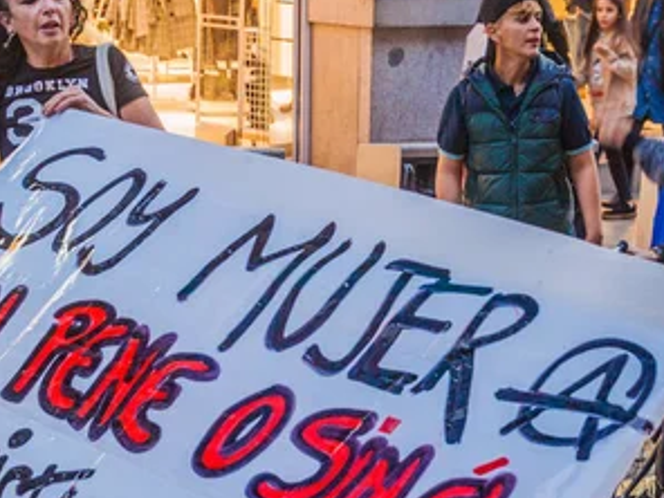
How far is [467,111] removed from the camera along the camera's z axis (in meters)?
6.44

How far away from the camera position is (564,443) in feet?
11.4

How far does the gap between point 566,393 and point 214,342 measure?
0.84 metres

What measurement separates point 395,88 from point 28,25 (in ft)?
23.8

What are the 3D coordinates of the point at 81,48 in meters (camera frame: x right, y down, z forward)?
(-0.75, -0.60, 5.84)

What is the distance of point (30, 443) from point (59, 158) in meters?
0.92

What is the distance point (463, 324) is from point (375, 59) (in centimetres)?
900

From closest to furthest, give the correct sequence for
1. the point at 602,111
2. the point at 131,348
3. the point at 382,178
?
the point at 131,348
the point at 602,111
the point at 382,178

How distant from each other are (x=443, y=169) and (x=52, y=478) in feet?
9.32

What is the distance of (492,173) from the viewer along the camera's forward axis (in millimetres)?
6394

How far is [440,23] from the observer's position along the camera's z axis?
12.8m

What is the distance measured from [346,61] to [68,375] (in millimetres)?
8902

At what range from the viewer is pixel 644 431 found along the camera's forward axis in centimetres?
343

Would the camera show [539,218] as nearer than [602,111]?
No

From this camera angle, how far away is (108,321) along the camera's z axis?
4216 millimetres

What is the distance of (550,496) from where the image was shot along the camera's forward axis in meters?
3.39

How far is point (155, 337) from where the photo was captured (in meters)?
4.13

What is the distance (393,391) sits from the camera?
371cm

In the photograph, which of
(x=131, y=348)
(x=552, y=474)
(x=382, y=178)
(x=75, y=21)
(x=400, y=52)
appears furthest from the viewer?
(x=400, y=52)

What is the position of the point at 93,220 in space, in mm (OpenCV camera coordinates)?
(-552, -64, 4505)

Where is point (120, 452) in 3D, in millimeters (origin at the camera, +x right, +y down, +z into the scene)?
(-431, 413, 3942)

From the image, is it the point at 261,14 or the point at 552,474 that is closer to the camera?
the point at 552,474

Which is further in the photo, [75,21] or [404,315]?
[75,21]
